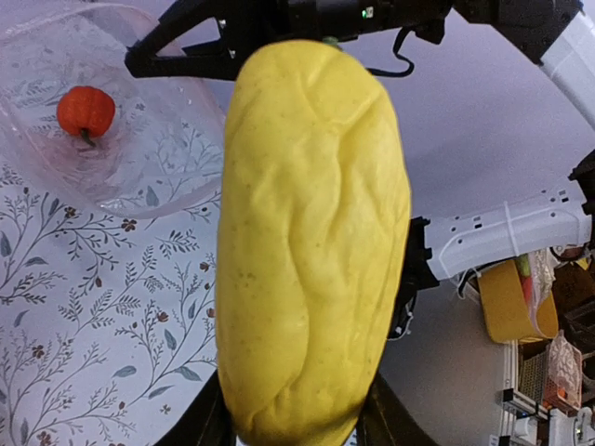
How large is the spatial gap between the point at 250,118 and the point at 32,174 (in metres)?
0.399

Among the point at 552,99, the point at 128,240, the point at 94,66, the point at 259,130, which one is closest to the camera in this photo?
the point at 259,130

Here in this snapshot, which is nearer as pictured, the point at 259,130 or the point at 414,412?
the point at 259,130

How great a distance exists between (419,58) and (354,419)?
47.8 centimetres

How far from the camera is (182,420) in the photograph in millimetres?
61

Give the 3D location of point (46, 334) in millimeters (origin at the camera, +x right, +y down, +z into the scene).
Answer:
(-247, 116, 235)

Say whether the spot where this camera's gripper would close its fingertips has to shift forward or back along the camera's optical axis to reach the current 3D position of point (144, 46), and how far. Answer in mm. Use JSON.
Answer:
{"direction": "forward", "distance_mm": 51}

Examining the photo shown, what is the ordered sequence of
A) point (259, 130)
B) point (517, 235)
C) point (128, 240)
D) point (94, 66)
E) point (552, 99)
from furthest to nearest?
point (94, 66), point (552, 99), point (128, 240), point (517, 235), point (259, 130)

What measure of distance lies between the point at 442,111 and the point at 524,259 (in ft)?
1.155

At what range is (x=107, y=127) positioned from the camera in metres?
0.344

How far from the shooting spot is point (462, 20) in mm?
345

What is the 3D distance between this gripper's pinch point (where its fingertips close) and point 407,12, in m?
0.198

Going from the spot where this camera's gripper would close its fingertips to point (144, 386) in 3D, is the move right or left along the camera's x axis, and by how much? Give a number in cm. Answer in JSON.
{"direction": "left", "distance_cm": 15.1}

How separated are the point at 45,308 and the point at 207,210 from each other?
237mm

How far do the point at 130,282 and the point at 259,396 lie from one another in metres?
0.304

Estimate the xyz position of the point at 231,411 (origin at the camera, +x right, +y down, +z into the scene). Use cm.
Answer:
(-1.5, 4.7, 6.7)

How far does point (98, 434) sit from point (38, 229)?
0.744ft

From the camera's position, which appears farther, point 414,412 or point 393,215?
point 414,412

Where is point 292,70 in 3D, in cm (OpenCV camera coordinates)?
(0.0, -2.9, 5.8)

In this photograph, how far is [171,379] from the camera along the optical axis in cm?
28.2

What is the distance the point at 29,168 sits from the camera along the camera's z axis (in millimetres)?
297

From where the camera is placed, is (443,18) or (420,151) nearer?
(443,18)

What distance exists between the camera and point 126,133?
398 mm

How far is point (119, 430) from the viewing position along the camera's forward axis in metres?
0.227

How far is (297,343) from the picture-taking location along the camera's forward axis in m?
0.059

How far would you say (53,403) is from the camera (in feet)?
0.674

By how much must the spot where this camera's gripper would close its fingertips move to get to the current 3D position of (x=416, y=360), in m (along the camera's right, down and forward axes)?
(0.194, 0.175, 0.355)
